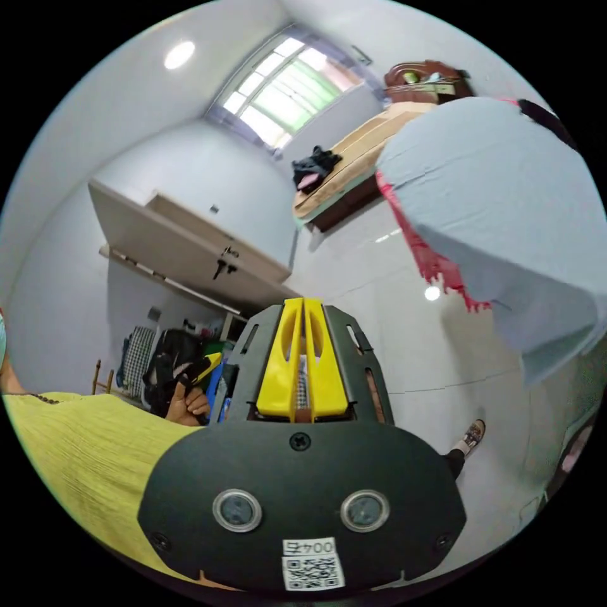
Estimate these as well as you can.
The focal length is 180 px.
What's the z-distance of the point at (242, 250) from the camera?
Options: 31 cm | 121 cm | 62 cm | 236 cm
236 cm
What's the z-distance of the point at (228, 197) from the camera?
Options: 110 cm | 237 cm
237 cm
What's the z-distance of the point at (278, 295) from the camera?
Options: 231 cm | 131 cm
131 cm
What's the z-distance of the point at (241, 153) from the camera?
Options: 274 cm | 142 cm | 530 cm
274 cm
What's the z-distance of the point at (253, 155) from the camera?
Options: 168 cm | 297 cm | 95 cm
297 cm
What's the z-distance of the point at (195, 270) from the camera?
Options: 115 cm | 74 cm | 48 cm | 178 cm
115 cm
